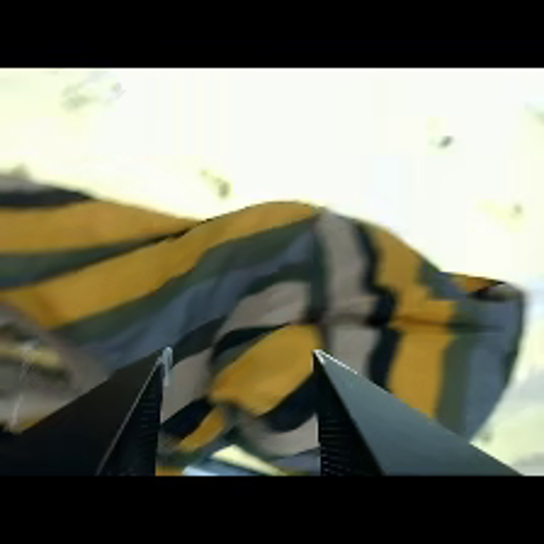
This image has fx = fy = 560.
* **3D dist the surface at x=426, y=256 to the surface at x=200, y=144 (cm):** 15.6
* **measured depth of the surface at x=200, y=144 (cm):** 35.2
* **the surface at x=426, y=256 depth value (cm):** 34.0
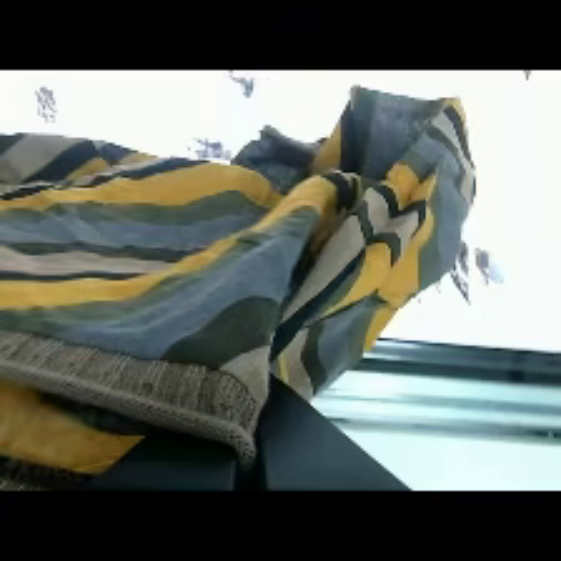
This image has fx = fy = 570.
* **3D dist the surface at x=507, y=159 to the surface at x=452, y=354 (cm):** 14.1
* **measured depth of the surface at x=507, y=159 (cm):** 39.4
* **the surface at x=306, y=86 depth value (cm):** 38.7
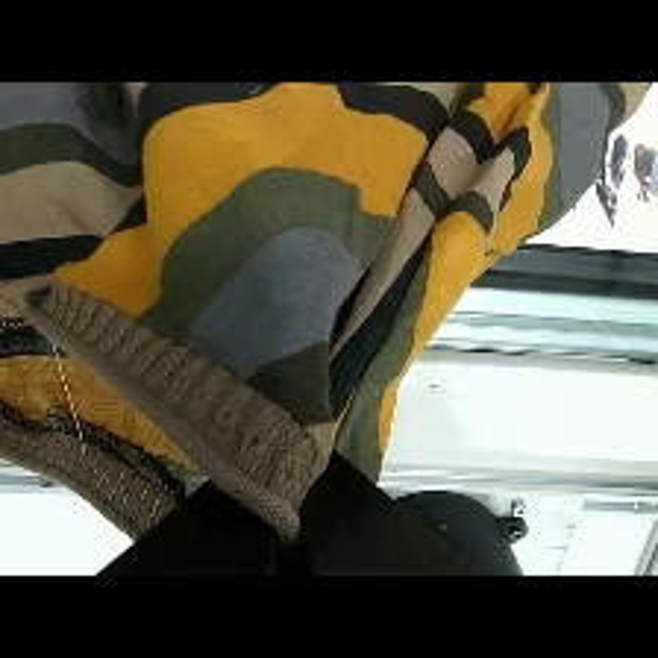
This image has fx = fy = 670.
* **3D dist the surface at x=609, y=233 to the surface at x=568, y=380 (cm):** 9.0
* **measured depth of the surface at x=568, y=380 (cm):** 40.4
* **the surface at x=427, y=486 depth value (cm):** 43.4
